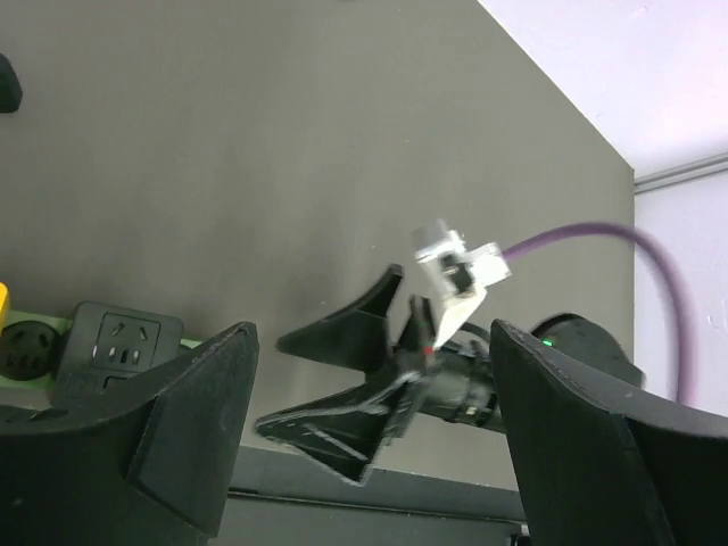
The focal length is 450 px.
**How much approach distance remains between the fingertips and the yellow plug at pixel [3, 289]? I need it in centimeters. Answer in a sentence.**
The along-axis distance from the fingertips to the yellow plug at pixel [3, 289] works out to 6.6 cm.

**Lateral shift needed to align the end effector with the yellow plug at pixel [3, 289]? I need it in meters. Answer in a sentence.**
To line the gripper up with the yellow plug at pixel [3, 289], it needs to move 0.204 m left.

